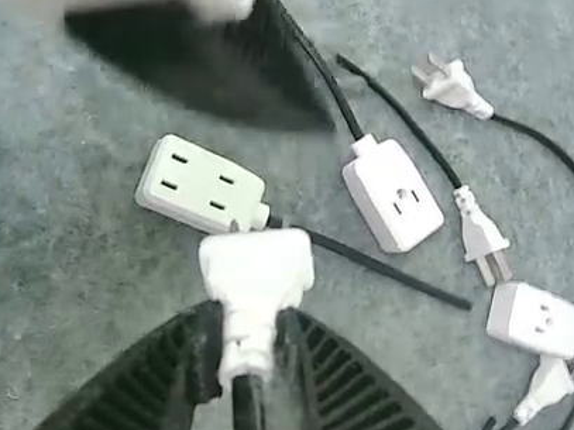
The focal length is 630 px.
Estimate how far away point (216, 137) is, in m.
0.29
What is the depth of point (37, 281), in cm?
25.4
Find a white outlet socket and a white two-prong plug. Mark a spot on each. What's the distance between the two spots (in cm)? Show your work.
White outlet socket: at (196, 185), depth: about 26.4 cm
White two-prong plug: at (255, 275), depth: about 13.1 cm
Gap in the image plane: about 4.2 cm
Depth gap = 26.4 - 13.1 = 13.3 cm
Distance = sqrt(gap in the image plane^2 + depth gap^2) = sqrt(4.2^2 + 13.3^2) = 13.9 cm
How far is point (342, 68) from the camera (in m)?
0.32
